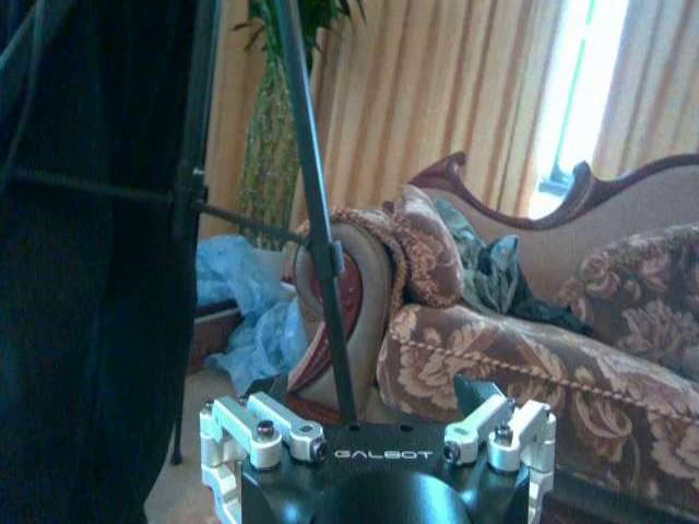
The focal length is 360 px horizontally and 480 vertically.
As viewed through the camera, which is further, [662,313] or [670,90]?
[670,90]

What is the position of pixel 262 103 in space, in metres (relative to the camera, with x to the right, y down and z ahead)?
(-0.488, -0.645, 1.878)

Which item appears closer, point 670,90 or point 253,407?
point 253,407

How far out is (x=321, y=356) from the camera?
107.8cm

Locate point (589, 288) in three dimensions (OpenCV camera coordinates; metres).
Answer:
(0.942, 0.069, 1.426)

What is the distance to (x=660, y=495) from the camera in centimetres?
82.8

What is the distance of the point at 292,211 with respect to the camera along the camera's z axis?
2478 millimetres

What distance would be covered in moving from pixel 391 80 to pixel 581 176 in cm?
123.2

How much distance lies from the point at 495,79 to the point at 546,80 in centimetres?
29.7

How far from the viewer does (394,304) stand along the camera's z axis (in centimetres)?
107.0

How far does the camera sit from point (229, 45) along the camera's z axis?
2.563m

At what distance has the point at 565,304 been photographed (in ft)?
4.781

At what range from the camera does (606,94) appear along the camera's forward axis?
2159 mm

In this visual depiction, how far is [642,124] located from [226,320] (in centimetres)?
249.6

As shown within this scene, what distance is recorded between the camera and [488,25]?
7.336 ft

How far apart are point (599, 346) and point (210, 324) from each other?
137.0 centimetres

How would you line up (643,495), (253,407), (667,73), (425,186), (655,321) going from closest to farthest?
(253,407) → (643,495) → (655,321) → (425,186) → (667,73)

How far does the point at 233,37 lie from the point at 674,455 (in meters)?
2.845

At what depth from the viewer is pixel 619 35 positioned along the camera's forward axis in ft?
7.030

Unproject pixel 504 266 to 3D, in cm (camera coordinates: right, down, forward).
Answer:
(58.5, 0.3, 139.7)

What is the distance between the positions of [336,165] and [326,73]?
49.6 centimetres

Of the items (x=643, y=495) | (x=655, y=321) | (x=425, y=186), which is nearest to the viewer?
(x=643, y=495)

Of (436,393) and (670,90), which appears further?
(670,90)
